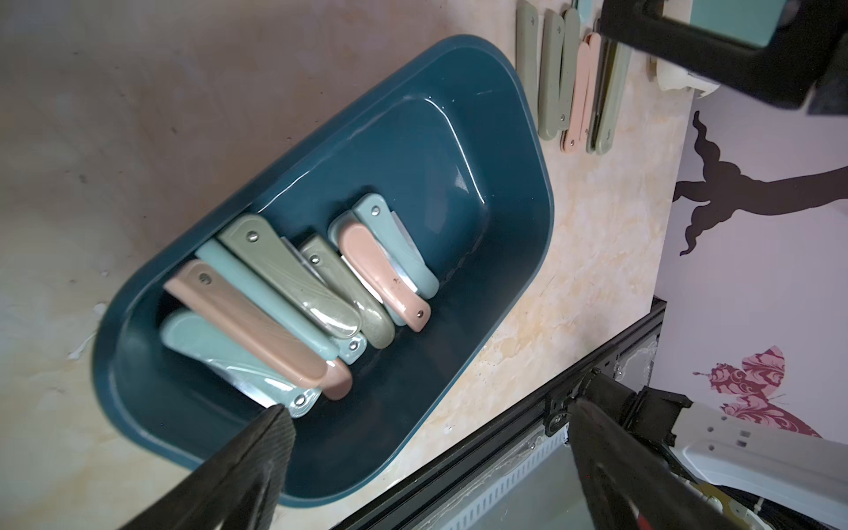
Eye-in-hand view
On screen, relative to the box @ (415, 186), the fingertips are lower.
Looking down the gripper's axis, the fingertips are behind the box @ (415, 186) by 15.7 cm.
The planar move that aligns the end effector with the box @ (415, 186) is 0.7 cm left and 3.3 cm up.
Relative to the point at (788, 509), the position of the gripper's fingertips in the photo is higher.
